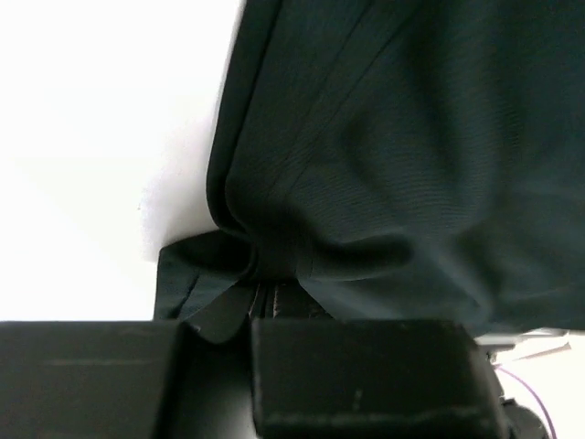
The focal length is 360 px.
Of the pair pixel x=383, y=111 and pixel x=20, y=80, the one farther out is pixel x=383, y=111.
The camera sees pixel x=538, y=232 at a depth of 0.165 m.
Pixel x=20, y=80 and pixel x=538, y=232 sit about 0.197 m from each other.
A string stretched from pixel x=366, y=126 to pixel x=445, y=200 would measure 0.045 m.
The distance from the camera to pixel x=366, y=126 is 0.099 m.
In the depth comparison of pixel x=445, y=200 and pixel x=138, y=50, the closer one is pixel x=138, y=50.
